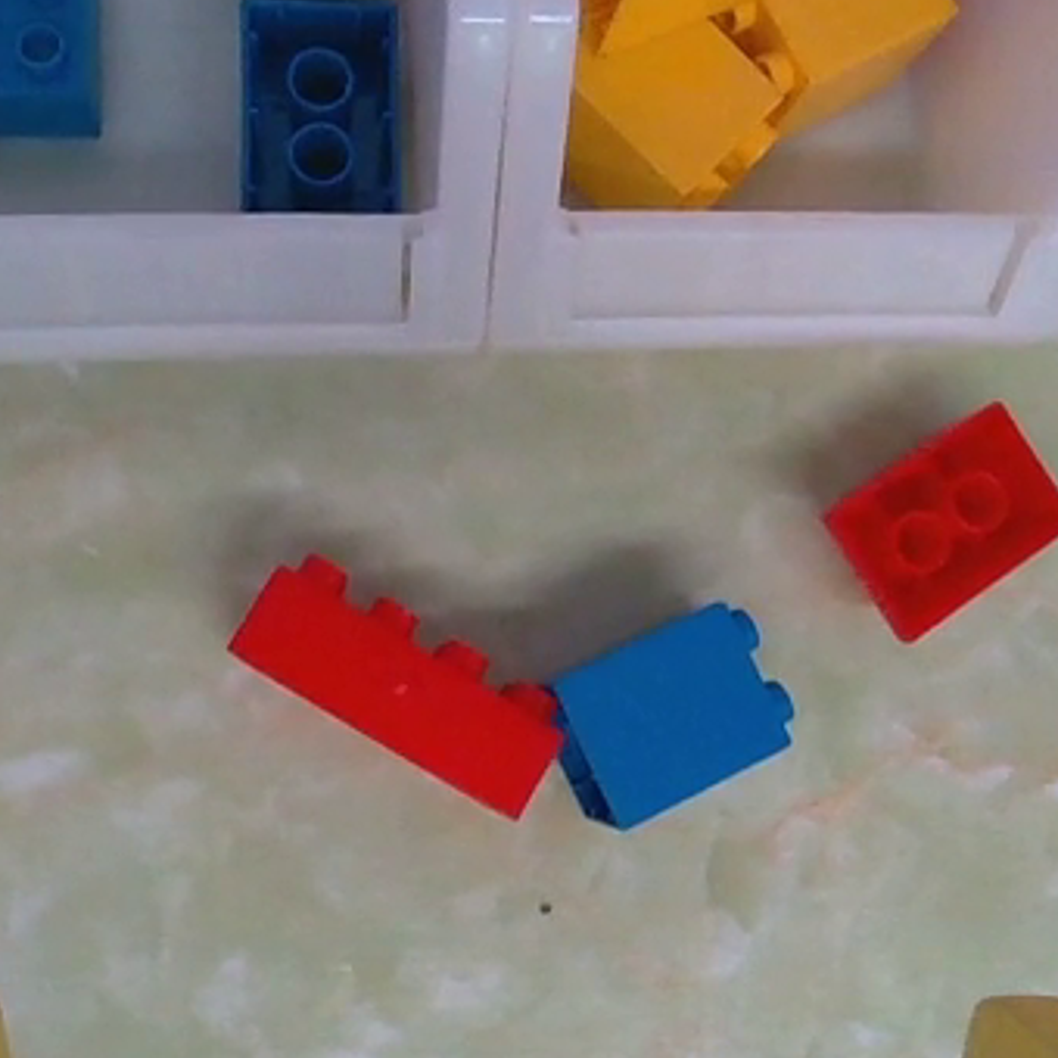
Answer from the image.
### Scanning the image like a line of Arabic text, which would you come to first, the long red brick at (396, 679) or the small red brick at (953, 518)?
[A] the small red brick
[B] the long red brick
[A]

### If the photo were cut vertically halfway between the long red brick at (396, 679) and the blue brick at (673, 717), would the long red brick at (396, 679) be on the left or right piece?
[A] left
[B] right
[A]

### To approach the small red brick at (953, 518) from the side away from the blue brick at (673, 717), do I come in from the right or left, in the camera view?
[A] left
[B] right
[B]

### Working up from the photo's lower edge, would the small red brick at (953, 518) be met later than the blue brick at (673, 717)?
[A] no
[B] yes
[B]

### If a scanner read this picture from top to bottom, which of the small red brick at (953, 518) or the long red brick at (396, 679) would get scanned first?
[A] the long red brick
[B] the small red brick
[B]

